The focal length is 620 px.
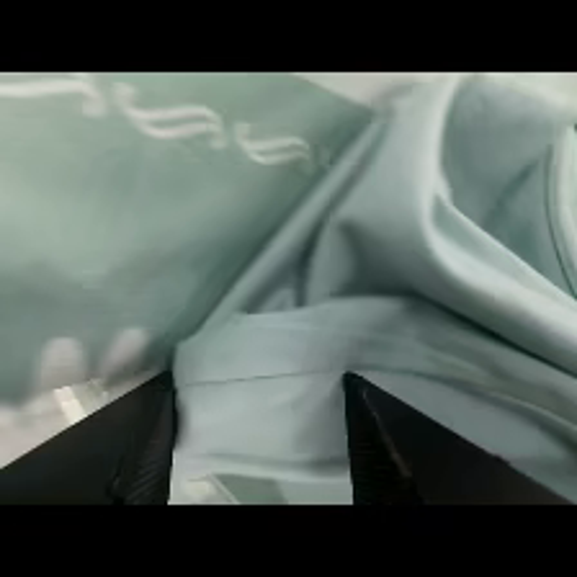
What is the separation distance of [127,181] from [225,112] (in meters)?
0.029

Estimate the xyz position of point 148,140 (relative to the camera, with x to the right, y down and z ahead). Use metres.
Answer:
(-0.027, -0.035, 0.138)

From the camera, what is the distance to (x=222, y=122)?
0.149 metres

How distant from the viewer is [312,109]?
0.165 metres

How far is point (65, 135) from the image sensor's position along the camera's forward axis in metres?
0.125

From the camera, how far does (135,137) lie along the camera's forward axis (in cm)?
13.5

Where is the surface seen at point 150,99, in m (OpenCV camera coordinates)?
(-0.026, -0.043, 0.134)

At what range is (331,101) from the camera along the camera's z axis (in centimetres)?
16.8

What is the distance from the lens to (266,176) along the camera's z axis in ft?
0.539

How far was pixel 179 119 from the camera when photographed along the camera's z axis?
14.0cm

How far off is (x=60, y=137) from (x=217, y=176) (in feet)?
0.139

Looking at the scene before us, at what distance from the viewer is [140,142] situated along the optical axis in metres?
0.137

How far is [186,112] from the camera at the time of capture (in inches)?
5.55

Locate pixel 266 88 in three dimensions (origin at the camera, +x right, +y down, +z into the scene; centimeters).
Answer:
(-0.1, -5.2, 15.2)
